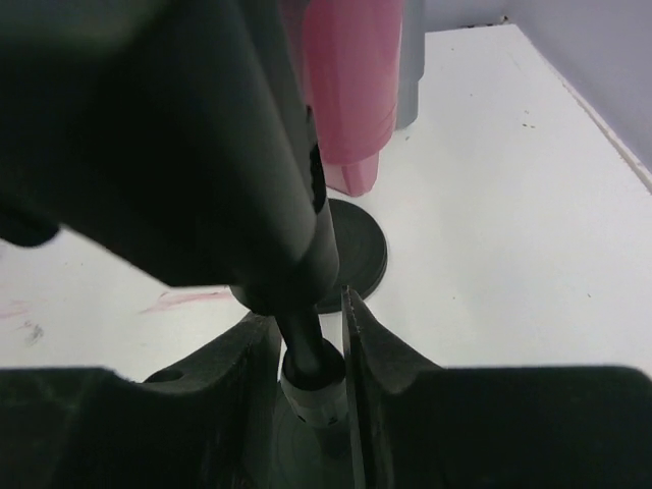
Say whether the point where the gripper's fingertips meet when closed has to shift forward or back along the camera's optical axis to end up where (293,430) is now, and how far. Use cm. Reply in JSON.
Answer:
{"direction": "forward", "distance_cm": 9.7}

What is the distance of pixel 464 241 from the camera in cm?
34.1

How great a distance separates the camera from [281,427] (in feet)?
0.813

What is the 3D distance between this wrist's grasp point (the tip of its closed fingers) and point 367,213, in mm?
205

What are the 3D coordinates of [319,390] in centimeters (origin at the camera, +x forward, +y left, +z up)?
(13.3, 0.3, -4.8)

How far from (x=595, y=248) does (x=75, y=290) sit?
43.6cm

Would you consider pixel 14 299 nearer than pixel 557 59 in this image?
Yes

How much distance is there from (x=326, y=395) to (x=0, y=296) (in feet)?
1.126

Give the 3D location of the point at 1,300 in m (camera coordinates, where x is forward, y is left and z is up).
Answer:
(0.334, 0.276, -0.045)

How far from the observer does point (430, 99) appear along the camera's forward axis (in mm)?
464

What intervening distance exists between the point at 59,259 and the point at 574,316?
0.431 meters

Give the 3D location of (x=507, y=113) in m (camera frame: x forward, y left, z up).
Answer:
(0.440, -0.198, 0.147)

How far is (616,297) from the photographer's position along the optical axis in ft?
0.986

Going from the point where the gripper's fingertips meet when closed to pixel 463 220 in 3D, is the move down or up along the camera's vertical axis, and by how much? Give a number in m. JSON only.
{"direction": "up", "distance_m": 0.043}

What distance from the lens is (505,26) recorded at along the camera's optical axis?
0.557m

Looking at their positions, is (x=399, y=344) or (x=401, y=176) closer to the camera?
(x=399, y=344)

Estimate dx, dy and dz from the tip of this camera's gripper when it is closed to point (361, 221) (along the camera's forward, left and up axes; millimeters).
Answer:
(190, -33, 41)

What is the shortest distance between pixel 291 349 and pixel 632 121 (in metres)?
0.446

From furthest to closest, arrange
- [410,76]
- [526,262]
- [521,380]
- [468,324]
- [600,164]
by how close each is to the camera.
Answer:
[600,164] → [526,262] → [468,324] → [410,76] → [521,380]

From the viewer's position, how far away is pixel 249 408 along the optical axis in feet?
0.274

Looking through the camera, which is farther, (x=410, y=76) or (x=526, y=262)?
(x=526, y=262)

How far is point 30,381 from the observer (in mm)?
34

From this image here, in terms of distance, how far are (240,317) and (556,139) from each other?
361mm

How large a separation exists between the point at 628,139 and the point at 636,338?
22.8cm

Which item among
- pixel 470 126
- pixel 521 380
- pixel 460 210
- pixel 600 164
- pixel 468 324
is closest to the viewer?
pixel 521 380

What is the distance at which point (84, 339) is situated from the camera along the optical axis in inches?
12.08

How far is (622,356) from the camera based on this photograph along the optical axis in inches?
10.79
